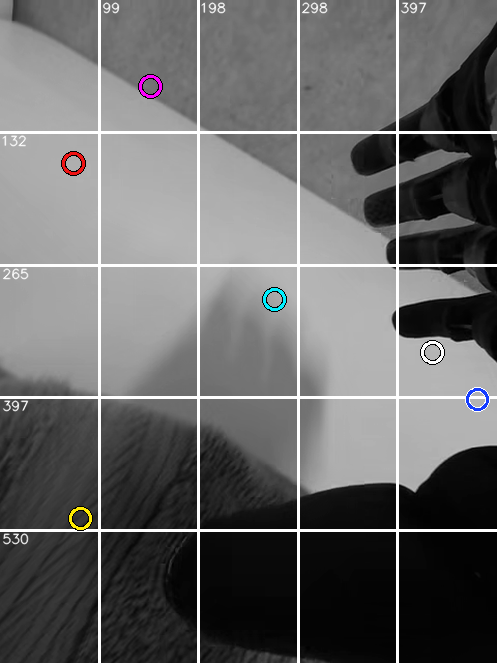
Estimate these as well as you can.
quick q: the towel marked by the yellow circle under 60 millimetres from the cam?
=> nope
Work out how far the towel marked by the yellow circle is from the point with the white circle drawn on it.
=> 299 millimetres
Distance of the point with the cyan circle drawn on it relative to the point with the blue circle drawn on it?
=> 178 millimetres
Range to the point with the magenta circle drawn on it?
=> 510 millimetres
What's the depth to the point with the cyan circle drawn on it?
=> 278 millimetres
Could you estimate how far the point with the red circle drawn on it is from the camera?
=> 288 millimetres
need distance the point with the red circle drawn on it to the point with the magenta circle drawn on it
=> 292 millimetres
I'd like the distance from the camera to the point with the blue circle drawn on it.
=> 311 millimetres
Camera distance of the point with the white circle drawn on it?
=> 337 millimetres
